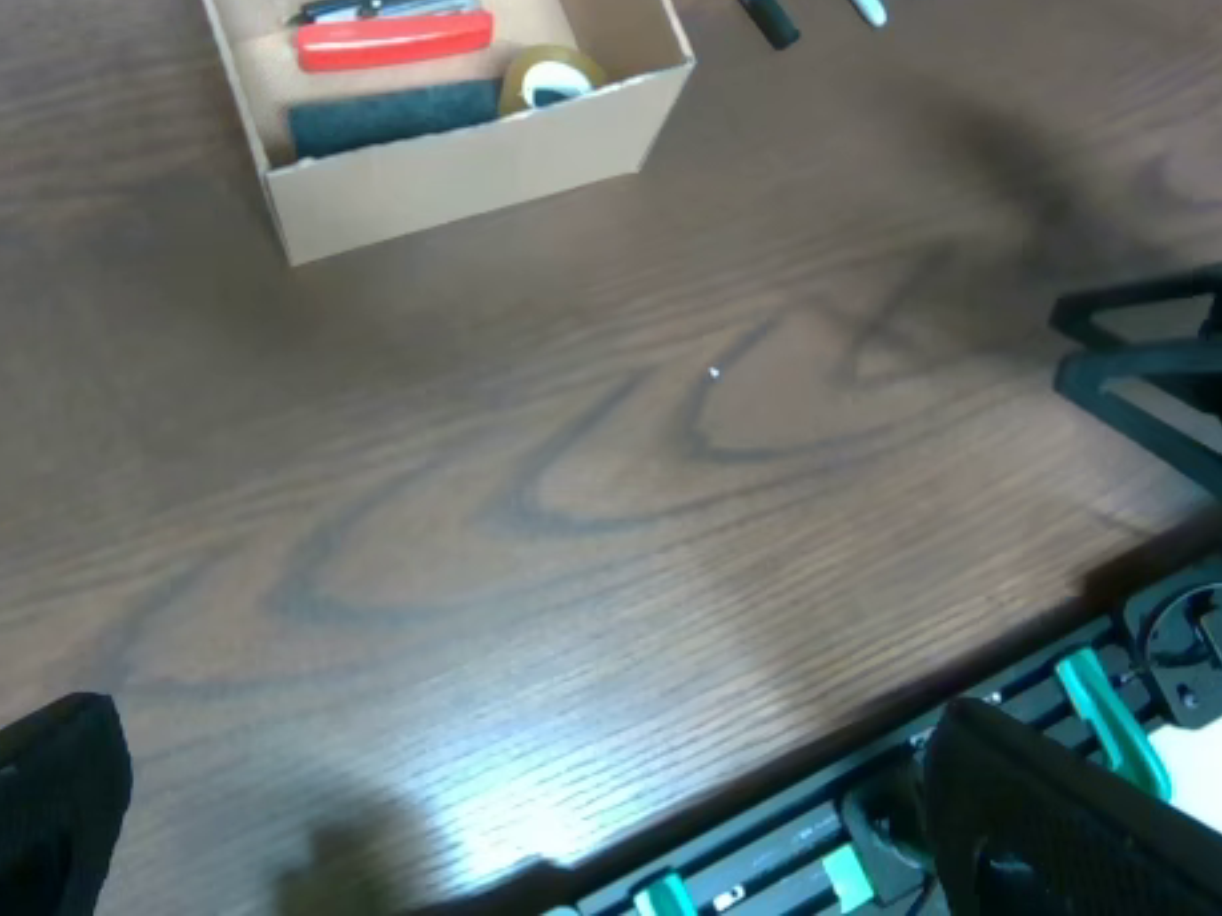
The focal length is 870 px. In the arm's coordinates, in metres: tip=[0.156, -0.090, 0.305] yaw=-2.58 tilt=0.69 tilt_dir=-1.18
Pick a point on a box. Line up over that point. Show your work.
Box: pixel (355, 198)
Going straight down, the gripper lands at: (422, 657)
Error right in the image ≈ -0.037 m
Error up in the image ≈ 0.197 m
Image right, in the arm's axes = (cos(yaw), sin(yaw)) = (cos(-2.58), sin(-2.58)) = (-0.846, -0.533)
Image up, in the arm's axes = (-sin(yaw), cos(yaw)) = (0.533, -0.846)
Move = error right × image right + error up × image up = -0.037 × (-0.846, -0.533) + 0.197 × (0.533, -0.846) = (0.136, -0.147) m
New position = tip + move = (0.156, -0.090) + (0.136, -0.147) = (0.292, -0.237) m
Distance to move = √(0.136² + (-0.147)²) = 0.200 m
Lined up before the move (within 0.02 m)? 0.200 ≥ 0.02, so no
